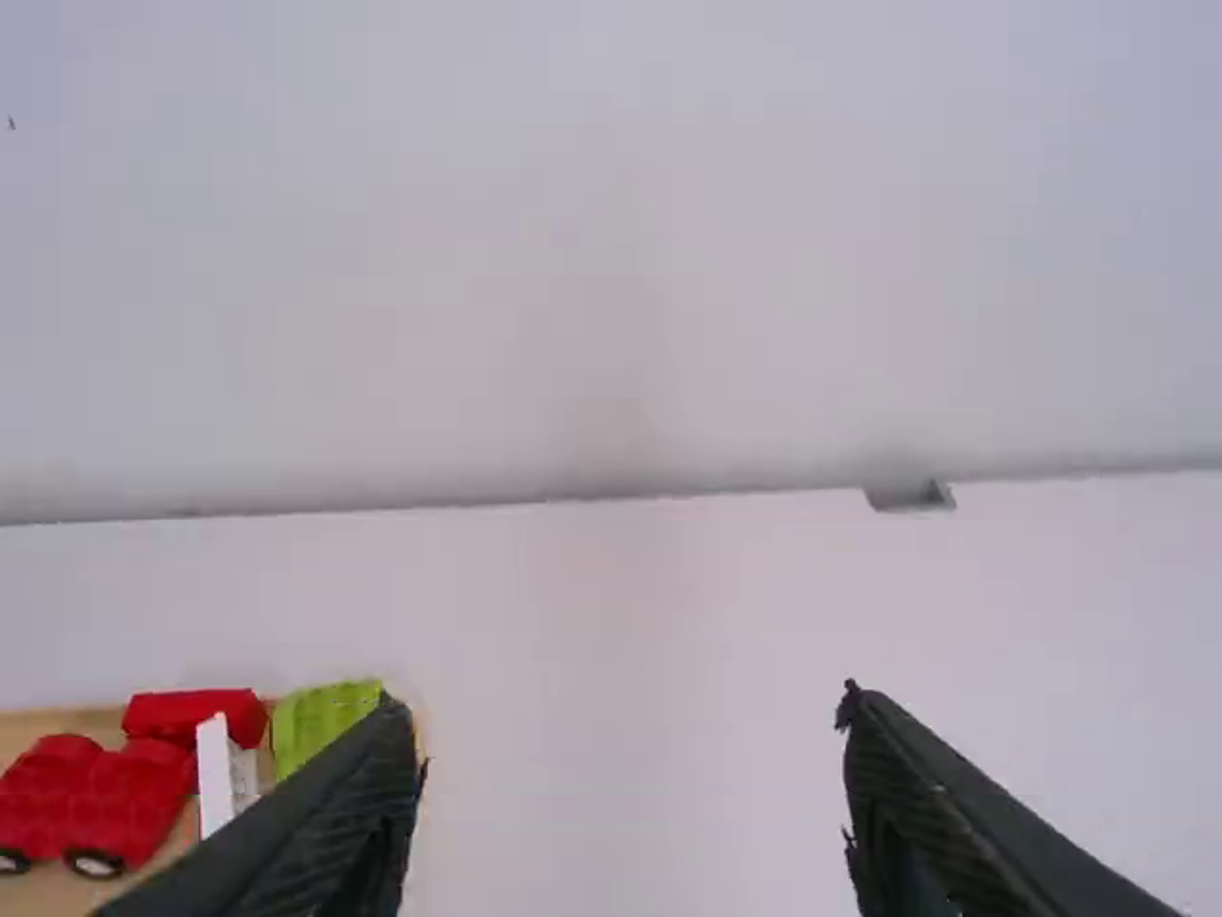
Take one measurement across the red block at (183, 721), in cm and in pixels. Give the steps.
True size ≈ 7.5 cm
Edges: (121, 725), (268, 717)
Size in the image = √((268 − 121)² + (725 − 717)²) = 147 px
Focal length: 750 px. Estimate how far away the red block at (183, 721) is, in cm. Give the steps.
Distance = focal length × true size / size in the image = 750 × 7.5 / 147 = 38.3 cm
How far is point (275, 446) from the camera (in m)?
0.563
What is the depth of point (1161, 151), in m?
0.468
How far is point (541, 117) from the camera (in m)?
0.432
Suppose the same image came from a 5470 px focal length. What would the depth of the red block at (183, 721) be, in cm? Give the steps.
Distance = focal length × true size / size in the image = 5470 × 7.5 / 147 = 279.1 cm
